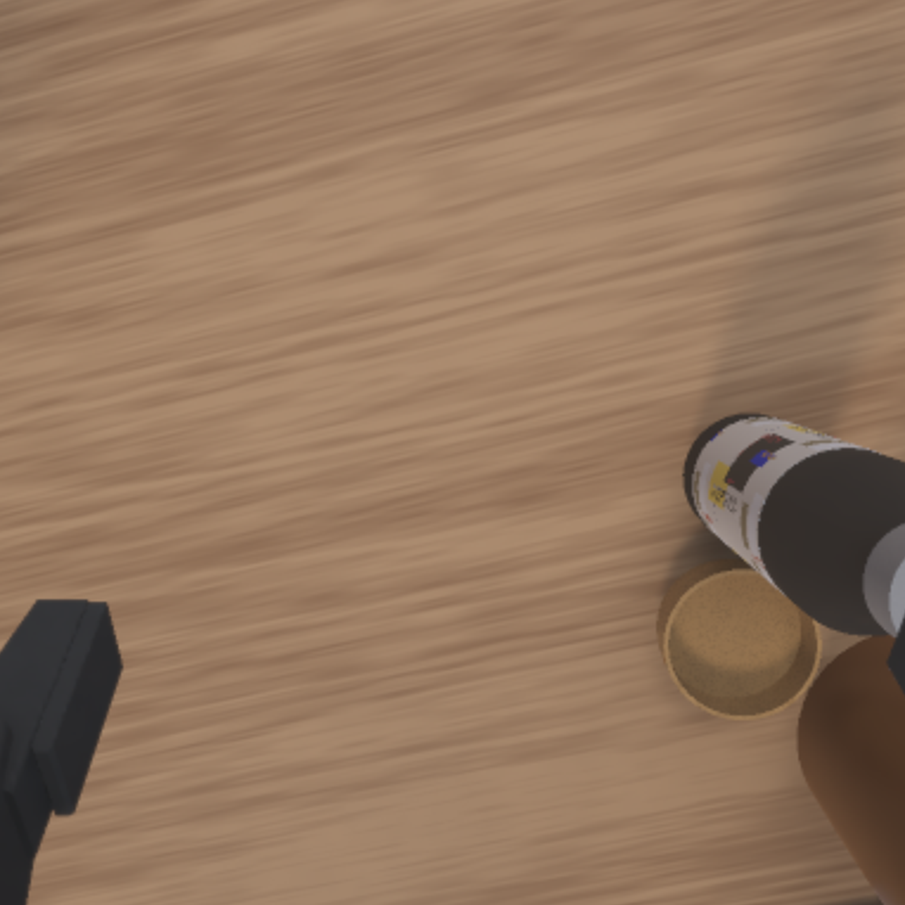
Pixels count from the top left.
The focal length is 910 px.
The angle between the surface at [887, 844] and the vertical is 1°.
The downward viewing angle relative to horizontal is 81°.
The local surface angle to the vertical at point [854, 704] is 2°.
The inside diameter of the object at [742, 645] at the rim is 52 mm.
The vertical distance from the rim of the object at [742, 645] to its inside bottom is 14 mm.
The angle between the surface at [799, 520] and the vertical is 21°.
